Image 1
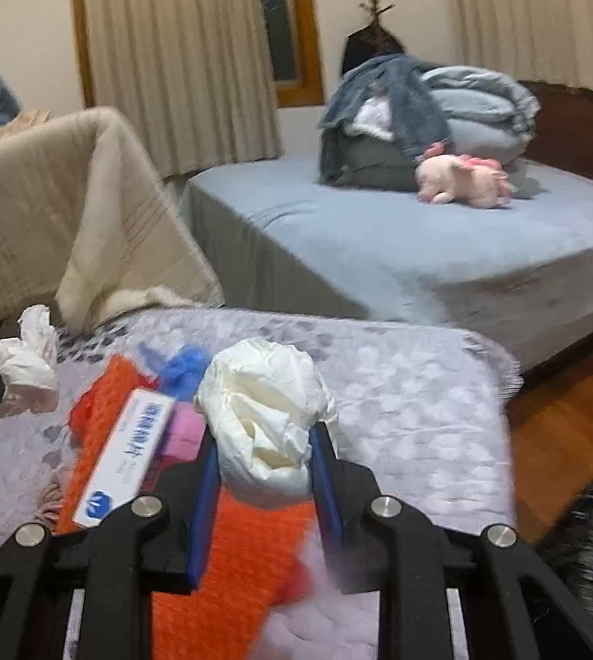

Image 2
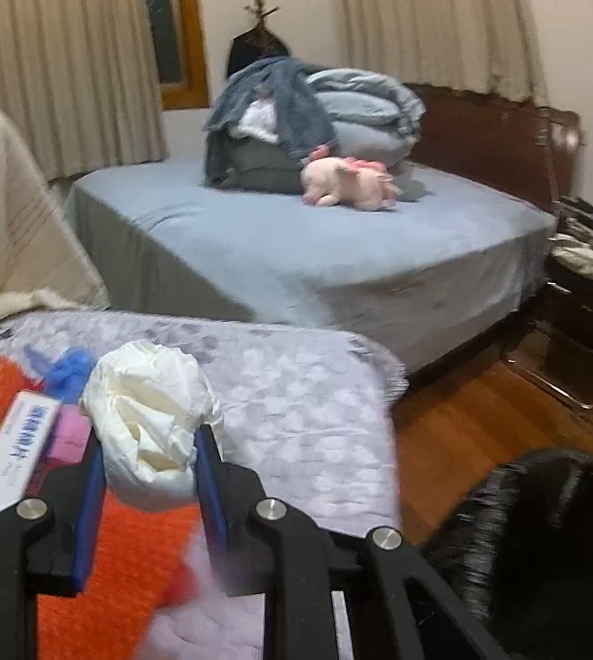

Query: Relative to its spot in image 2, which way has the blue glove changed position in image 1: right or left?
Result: right
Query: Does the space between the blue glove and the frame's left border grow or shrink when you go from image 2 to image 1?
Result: grow
